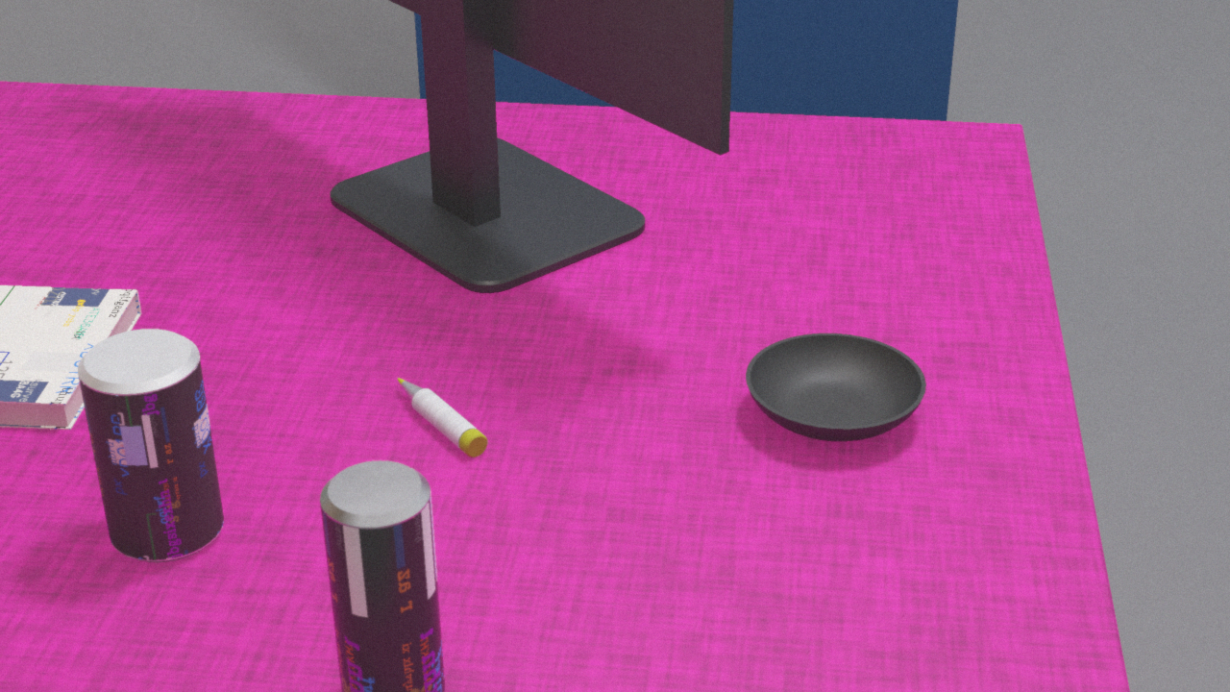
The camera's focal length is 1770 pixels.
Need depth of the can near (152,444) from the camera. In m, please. 0.97 m
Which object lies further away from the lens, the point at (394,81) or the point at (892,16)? the point at (394,81)
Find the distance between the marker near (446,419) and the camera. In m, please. 1.12 m
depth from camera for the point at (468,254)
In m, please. 1.32 m
